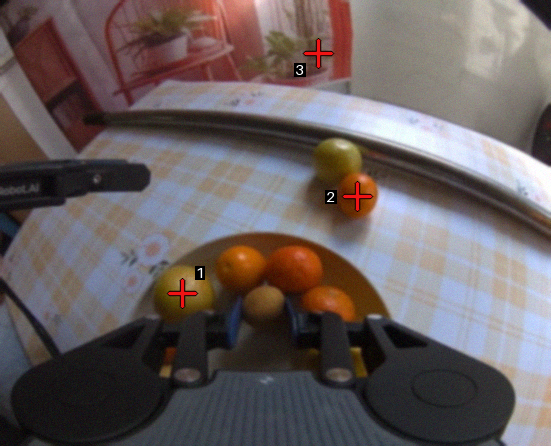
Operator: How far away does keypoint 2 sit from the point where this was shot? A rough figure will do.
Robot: Approximately 19cm.
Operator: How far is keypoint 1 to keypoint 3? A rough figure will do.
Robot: Approximately 102cm.
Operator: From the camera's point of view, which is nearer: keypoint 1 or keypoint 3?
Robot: Keypoint 1.
